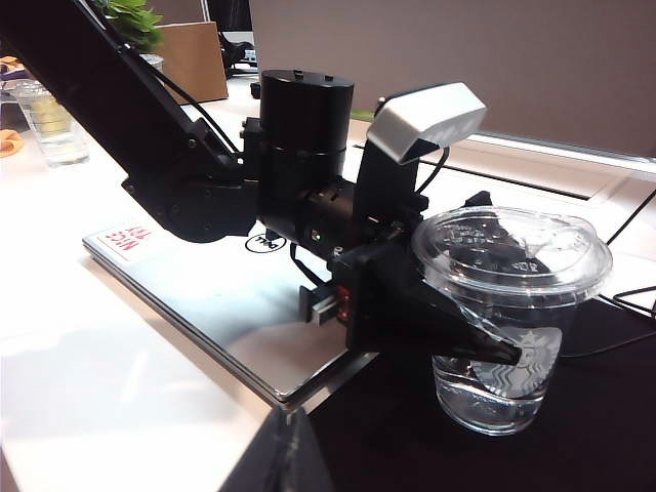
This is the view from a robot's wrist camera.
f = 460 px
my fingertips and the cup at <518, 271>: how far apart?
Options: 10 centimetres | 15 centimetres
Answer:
15 centimetres
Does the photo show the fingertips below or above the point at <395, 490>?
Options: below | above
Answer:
above
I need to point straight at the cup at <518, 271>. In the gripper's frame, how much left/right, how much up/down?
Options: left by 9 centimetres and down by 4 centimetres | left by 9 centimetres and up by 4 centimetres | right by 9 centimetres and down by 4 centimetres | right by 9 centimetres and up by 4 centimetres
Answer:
right by 9 centimetres and down by 4 centimetres
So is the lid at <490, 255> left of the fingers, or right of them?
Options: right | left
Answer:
right
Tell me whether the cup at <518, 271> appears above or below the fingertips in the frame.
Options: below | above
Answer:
above
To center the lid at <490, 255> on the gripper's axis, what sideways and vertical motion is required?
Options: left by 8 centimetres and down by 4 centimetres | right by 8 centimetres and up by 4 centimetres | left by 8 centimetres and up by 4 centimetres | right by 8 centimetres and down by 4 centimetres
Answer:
right by 8 centimetres and down by 4 centimetres
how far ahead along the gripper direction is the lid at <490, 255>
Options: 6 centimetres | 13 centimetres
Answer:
13 centimetres
